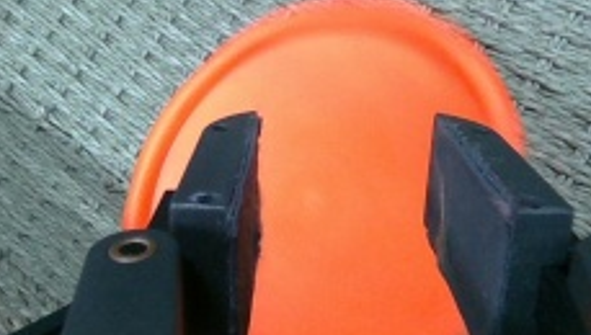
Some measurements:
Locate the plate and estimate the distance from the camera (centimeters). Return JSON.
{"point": [341, 63], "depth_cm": 21.4}

